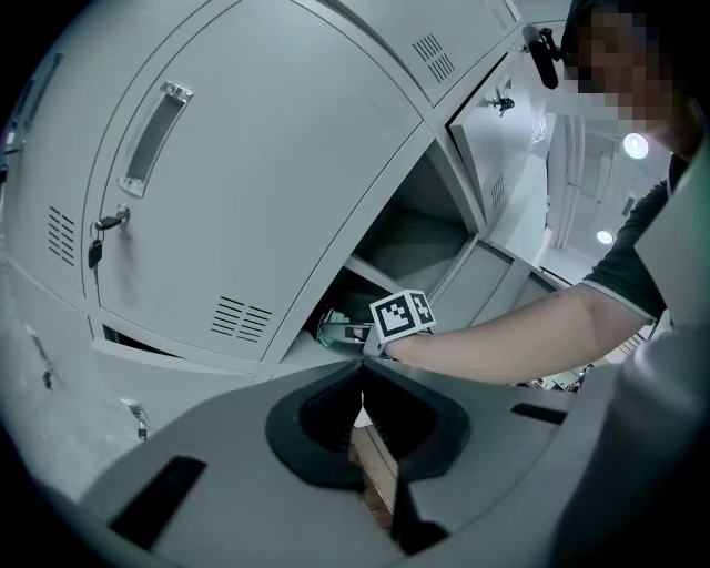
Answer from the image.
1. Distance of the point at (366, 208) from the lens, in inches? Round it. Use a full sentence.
Looking through the camera, the point at (366, 208) is about 7 in away.
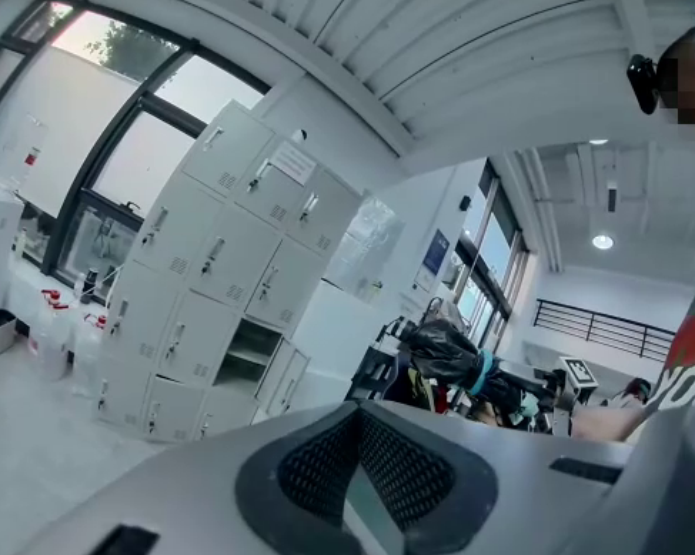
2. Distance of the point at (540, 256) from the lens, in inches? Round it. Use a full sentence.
Looking through the camera, the point at (540, 256) is about 196 in away.
